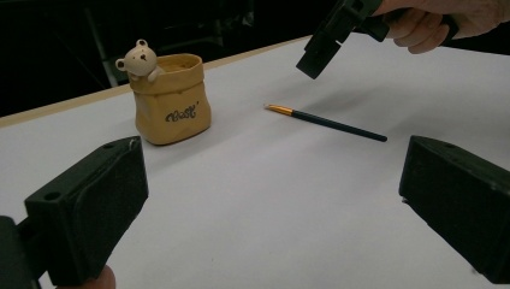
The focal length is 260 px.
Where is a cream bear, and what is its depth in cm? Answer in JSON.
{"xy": [138, 63], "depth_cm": 22.9}
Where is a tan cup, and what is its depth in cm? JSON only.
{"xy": [171, 99], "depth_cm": 26.0}
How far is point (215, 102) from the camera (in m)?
0.367
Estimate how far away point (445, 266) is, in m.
0.161
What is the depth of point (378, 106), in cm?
33.4
